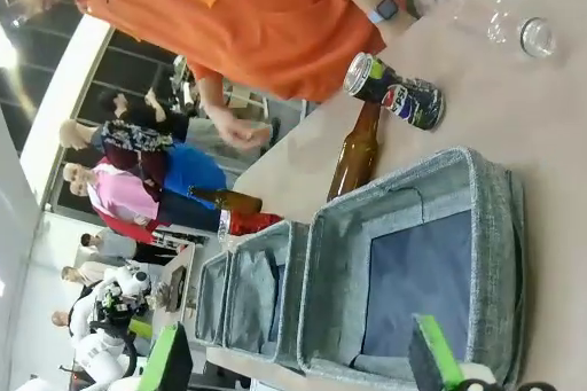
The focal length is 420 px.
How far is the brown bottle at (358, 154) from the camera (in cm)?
63.0
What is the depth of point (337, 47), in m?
0.781
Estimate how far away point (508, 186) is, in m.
0.365
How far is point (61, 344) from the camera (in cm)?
486.0
